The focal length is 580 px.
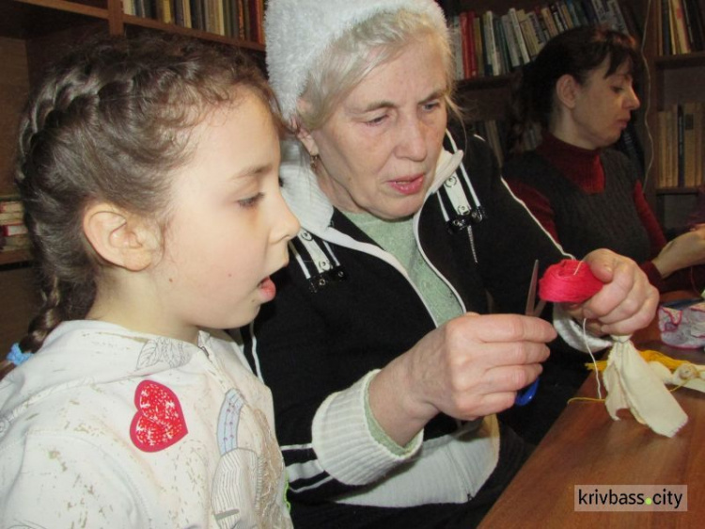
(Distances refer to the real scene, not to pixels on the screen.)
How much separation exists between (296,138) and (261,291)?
451 millimetres

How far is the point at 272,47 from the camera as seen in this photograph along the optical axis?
1.11 m

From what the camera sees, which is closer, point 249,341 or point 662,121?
point 249,341

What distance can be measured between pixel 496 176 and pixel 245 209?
74cm

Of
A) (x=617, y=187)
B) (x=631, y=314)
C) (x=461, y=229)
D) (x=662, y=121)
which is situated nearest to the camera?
(x=631, y=314)

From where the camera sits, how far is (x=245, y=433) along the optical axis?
2.65 feet

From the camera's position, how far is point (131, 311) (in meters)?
0.77

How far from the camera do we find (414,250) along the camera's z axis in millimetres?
1226

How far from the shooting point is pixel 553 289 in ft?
2.84

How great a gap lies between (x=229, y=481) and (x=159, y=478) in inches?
4.1

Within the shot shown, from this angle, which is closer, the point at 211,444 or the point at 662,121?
the point at 211,444

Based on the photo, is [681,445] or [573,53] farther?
[573,53]

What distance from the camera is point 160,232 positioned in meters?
0.73

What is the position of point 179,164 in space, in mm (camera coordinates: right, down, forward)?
(-214, -123, 716)

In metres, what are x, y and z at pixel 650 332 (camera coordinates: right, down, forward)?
(0.65, 0.15, 1.27)

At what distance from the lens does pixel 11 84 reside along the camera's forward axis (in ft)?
6.19

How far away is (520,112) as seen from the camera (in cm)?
241

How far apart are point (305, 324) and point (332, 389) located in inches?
5.3

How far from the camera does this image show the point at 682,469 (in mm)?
746

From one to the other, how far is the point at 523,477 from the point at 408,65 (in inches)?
26.7

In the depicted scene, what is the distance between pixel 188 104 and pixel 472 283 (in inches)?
29.1

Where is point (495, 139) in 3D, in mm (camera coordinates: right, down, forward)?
(791, -687, 3207)

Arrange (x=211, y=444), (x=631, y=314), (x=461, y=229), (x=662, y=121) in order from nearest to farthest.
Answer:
1. (x=211, y=444)
2. (x=631, y=314)
3. (x=461, y=229)
4. (x=662, y=121)
